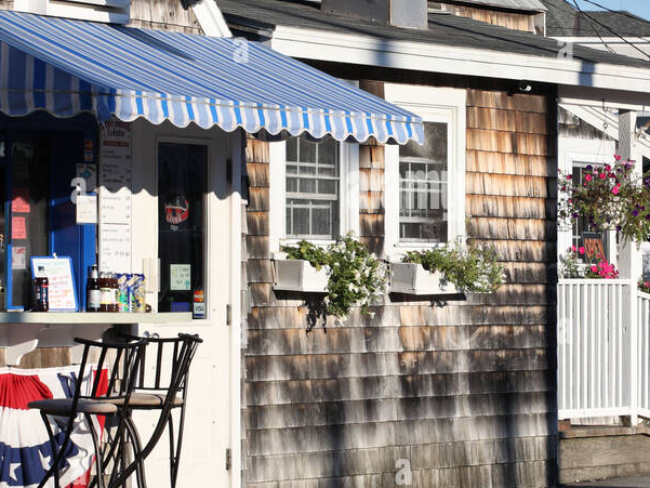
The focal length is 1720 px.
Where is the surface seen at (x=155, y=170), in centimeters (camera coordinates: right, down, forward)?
(-107, -46, 1091)

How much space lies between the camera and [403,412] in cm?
1251

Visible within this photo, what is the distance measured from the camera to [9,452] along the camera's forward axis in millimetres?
9986

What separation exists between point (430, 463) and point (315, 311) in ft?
5.34

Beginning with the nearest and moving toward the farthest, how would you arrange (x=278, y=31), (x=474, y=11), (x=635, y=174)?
(x=278, y=31)
(x=635, y=174)
(x=474, y=11)

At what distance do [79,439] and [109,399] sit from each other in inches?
47.4

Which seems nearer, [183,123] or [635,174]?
[183,123]

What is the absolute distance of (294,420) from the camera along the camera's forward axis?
464 inches

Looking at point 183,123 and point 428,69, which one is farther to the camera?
point 428,69

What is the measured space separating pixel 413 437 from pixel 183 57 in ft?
11.9

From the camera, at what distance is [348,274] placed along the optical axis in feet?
38.9

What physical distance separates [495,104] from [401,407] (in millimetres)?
2481

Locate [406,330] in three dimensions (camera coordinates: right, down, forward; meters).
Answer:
(0.59, 0.63, 12.53)

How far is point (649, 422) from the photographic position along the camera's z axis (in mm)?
14375

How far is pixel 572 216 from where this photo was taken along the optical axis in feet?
48.2

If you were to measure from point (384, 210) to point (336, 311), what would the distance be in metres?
0.93

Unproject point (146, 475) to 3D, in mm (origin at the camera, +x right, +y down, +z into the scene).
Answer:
(-1119, 1454, 10877)

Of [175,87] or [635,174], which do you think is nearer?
[175,87]

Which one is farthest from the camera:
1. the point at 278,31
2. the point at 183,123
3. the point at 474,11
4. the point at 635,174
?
the point at 474,11

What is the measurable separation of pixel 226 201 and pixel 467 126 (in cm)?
246

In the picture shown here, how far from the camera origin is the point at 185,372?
9.57 metres

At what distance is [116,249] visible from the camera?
1063 centimetres

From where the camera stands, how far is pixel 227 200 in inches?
445
